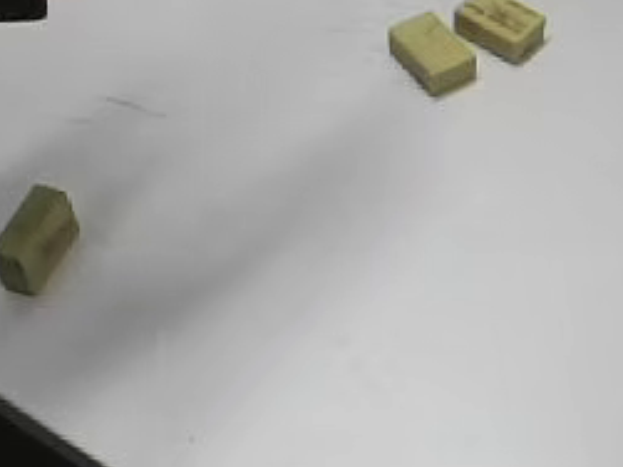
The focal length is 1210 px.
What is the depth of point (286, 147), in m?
0.456
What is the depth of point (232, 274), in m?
0.421
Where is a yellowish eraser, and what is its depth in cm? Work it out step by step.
Location: (430, 53)
Edges: (402, 22), (464, 84)
Size in pixels = sqrt((464 - 402)^2 + (84 - 22)^2) = 88 px
Real size ≈ 3.5 cm
Distance from the camera = focal length * real size / size in pixels = 1210 * 3.5 / 88 = 48.1 cm
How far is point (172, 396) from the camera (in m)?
0.392
